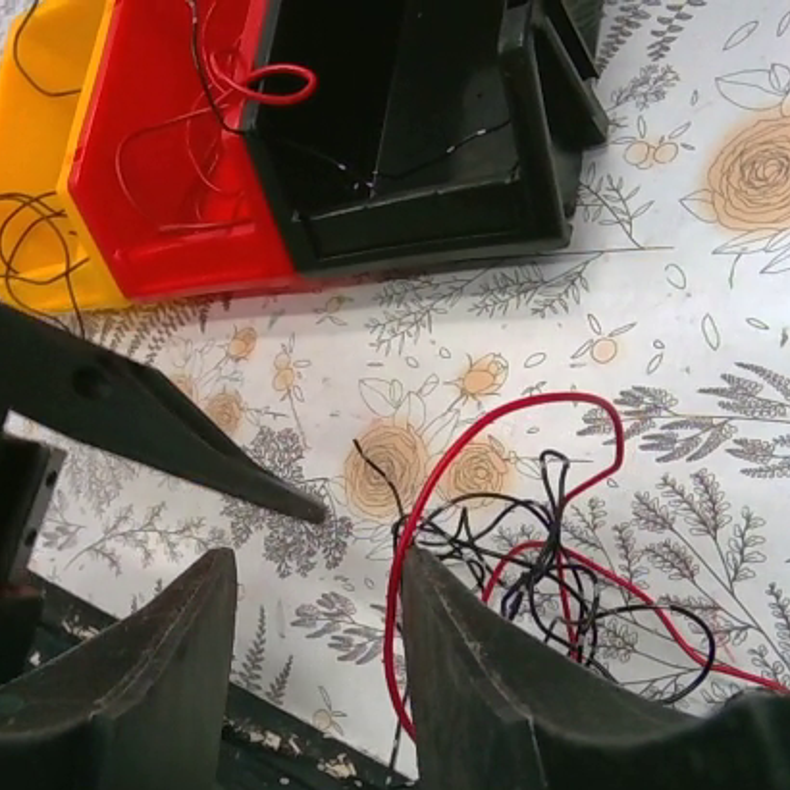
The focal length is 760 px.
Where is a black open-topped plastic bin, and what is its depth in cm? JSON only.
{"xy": [442, 135], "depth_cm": 33.0}
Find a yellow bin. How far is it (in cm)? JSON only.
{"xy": [26, 241], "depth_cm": 47.4}
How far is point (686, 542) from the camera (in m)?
0.237
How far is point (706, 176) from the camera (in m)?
0.260
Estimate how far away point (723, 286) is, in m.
0.248
